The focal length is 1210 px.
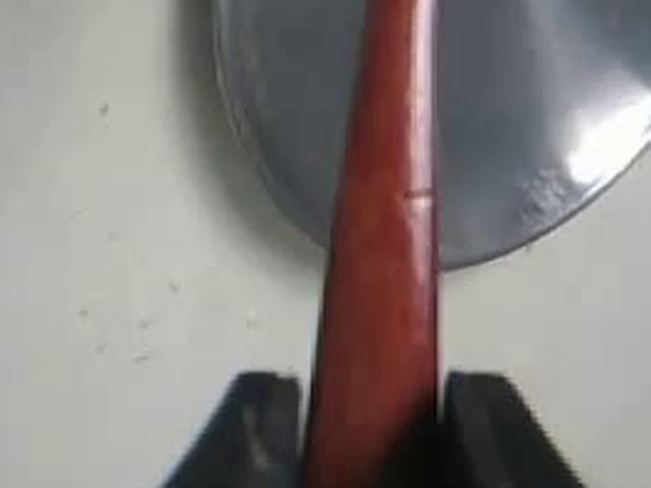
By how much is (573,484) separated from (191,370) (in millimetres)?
246

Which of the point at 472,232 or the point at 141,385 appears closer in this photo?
the point at 141,385

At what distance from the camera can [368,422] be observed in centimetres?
10.9

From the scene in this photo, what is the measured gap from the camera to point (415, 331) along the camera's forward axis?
0.11 meters

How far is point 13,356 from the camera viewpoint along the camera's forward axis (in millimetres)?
294

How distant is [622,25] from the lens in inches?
14.29

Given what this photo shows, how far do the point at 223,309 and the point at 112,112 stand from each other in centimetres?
7.5

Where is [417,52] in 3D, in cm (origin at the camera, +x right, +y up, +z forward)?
(0.9, 1.9, 11.7)

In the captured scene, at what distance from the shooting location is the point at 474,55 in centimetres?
33.2

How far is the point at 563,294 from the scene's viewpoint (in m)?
0.43

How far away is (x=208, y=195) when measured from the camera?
12.05 inches

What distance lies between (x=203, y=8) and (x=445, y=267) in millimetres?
114

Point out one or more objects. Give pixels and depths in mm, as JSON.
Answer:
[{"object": "flat steel plate", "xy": [630, 65], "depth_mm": 370}, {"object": "reddish wooden spoon", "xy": [400, 89], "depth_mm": 116}]

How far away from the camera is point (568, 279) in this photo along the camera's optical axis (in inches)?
16.94

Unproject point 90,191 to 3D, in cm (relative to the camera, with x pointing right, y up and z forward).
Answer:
(-5.4, 1.2, 28.2)

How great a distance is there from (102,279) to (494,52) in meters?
0.12

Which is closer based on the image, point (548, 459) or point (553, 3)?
point (548, 459)

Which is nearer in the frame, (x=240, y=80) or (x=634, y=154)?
(x=240, y=80)
